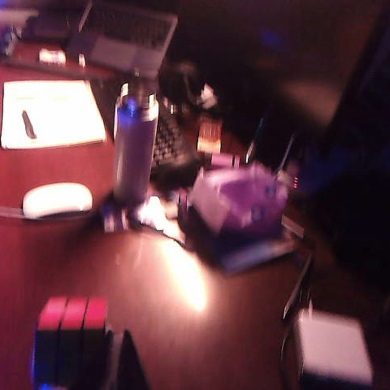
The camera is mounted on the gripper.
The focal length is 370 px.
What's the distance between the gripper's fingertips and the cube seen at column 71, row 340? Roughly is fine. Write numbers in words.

nine inches

